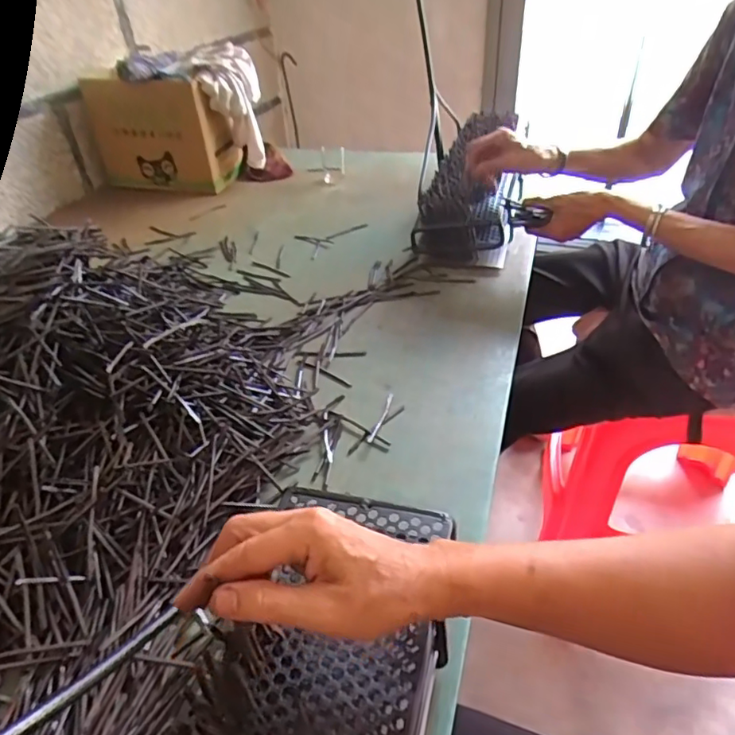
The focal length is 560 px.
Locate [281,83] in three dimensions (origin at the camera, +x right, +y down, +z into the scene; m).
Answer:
(-0.360, -1.185, 2.324)

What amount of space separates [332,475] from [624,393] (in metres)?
0.487

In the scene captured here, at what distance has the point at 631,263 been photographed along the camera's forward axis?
3.495 ft

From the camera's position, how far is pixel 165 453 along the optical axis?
1.848 ft

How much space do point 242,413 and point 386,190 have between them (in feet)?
2.819

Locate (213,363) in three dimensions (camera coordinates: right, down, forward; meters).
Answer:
(-0.178, -0.005, 0.645)

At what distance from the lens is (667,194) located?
105.8 centimetres

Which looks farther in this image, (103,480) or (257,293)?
(257,293)

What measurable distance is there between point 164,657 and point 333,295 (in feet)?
1.978

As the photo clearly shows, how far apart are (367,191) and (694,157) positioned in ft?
2.093

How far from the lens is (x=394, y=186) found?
4.307 feet

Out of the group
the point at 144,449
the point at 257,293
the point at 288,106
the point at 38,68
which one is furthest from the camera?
the point at 288,106

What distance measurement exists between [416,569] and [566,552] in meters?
0.091

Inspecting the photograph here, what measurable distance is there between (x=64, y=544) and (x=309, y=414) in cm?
27.8

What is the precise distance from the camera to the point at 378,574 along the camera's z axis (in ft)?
0.968

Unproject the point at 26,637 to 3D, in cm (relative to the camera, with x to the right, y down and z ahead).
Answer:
(-27.8, 22.0, 45.5)

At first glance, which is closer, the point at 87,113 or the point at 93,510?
the point at 93,510

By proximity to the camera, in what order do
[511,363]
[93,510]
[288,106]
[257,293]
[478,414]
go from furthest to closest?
[288,106] > [257,293] > [511,363] > [478,414] > [93,510]

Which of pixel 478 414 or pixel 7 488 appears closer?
pixel 7 488

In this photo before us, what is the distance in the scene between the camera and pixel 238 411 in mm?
613

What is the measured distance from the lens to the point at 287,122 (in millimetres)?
2160

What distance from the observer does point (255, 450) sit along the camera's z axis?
577mm

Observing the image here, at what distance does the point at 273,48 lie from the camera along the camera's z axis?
2204 mm
